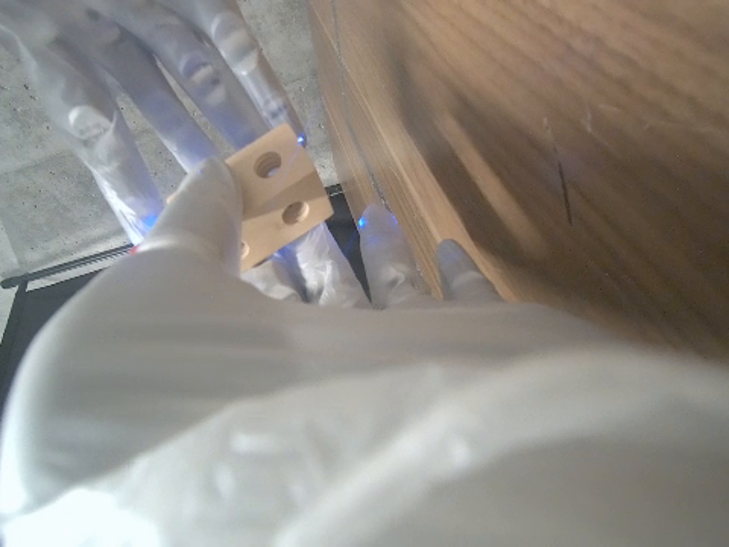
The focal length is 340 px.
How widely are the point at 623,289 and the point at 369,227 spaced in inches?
3.80

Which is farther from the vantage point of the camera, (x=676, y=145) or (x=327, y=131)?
(x=327, y=131)

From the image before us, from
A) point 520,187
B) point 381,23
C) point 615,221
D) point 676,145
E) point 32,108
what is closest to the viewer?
point 676,145

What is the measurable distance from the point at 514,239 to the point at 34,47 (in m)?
0.221

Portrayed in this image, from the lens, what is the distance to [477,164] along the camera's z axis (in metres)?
0.186

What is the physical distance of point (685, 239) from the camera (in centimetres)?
9.6

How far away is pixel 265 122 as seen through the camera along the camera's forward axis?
18.9 cm

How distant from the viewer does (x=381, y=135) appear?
35.5cm

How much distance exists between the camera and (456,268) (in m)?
0.129

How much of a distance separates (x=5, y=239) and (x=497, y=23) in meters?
1.006

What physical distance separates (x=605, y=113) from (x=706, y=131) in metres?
0.028

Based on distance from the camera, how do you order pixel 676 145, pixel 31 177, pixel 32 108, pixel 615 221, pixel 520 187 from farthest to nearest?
pixel 31 177 → pixel 32 108 → pixel 520 187 → pixel 615 221 → pixel 676 145

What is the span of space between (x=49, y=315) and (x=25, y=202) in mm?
230

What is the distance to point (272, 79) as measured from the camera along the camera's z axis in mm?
176

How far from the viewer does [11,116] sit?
1.770 ft

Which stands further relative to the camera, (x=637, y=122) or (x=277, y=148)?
(x=277, y=148)

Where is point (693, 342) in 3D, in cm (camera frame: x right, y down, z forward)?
(9.1, 1.8, 10.1)

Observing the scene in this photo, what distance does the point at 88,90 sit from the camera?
138 mm

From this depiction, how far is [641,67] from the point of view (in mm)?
95

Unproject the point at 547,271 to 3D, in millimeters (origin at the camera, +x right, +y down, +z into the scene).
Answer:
(79, -1, 154)

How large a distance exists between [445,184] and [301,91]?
564mm

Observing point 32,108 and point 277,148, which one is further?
point 32,108

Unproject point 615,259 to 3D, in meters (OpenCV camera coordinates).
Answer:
(0.083, -0.004, 0.119)
